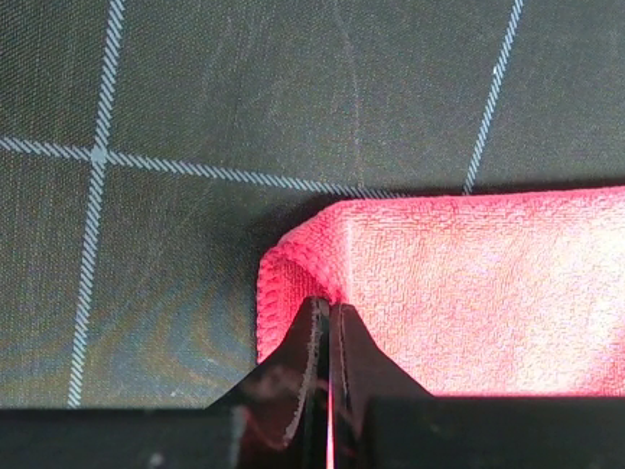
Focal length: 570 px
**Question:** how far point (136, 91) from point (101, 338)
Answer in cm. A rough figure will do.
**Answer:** The distance is about 6 cm.

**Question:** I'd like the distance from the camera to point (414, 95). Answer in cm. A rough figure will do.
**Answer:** Roughly 16 cm.

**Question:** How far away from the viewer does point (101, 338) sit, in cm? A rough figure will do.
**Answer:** Roughly 15 cm.

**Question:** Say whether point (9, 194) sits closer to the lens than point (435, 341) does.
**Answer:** Yes.

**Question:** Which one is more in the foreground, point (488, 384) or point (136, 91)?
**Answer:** Point (136, 91).

